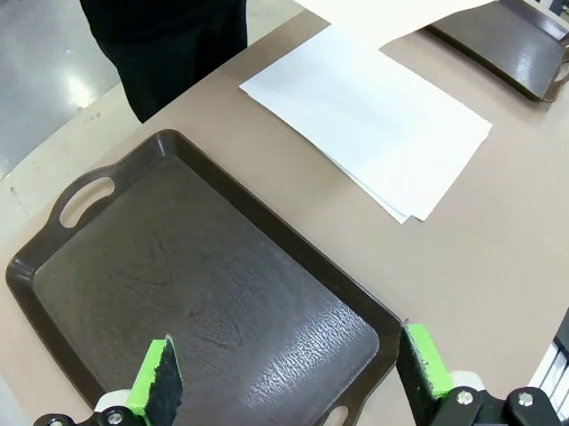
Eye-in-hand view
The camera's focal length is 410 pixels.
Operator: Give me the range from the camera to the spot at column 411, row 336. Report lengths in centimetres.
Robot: About 12.2 cm.
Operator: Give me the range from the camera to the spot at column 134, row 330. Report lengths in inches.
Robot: 16.0 in, roughly.
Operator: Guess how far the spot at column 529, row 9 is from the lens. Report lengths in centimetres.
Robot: Maybe 66.4 cm.
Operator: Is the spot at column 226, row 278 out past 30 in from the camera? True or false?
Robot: False
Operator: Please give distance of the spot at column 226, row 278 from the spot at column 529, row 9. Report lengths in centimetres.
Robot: The distance is about 80.0 cm.
